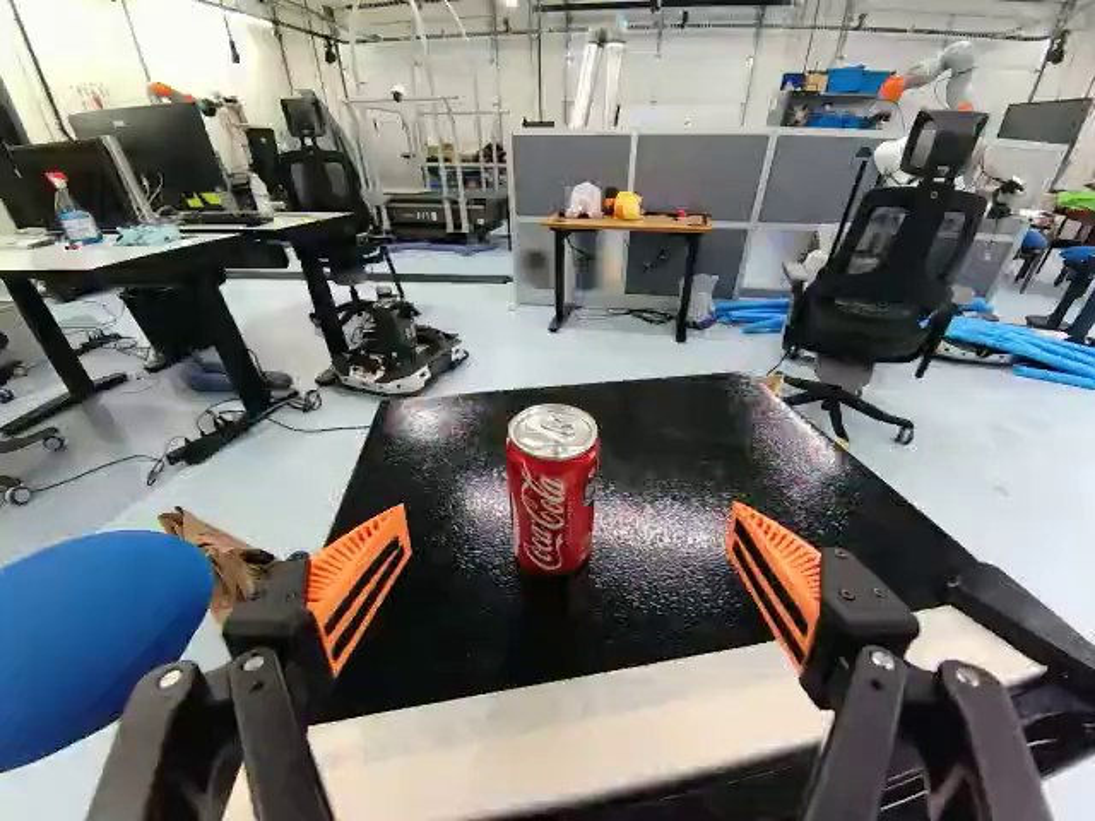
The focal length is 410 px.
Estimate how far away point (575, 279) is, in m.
3.170
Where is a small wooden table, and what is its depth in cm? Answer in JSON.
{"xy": [628, 224], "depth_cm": 230.9}
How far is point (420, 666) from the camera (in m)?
0.234
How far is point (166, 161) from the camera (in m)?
1.483
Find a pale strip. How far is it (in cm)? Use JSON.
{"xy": [565, 741], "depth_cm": 20.1}
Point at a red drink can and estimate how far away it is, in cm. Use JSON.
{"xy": [551, 490], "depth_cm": 23.7}
